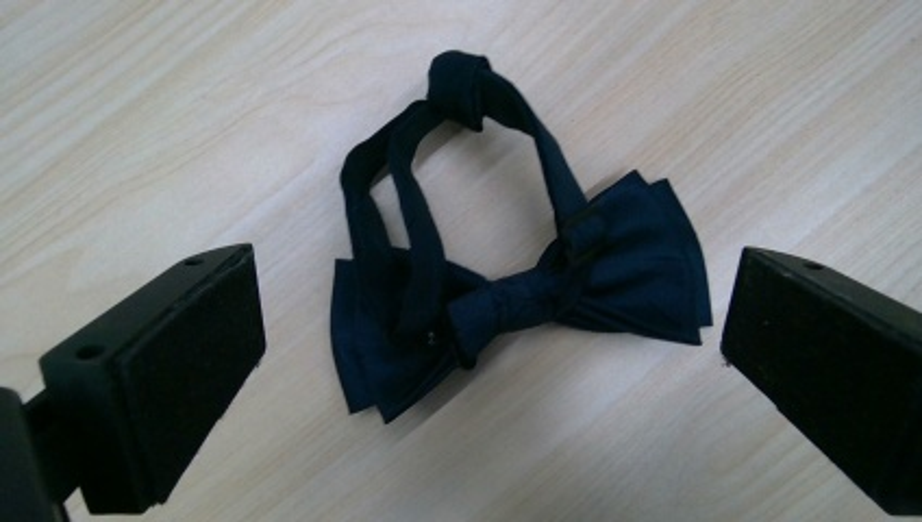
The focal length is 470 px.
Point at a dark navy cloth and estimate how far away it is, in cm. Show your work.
Location: (616, 279)
Edge pixels: (454, 53), (523, 327)
Size in pixels = √((523 − 454)² + (327 − 53)²) = 283 px
Actual size ≈ 8.4 cm
Distance = focal length × actual size ÷ size in pixels = 470 × 8.4 ÷ 283 = 14.0 cm
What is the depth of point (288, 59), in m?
0.16
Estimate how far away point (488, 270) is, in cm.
15.5
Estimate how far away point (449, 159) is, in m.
0.16
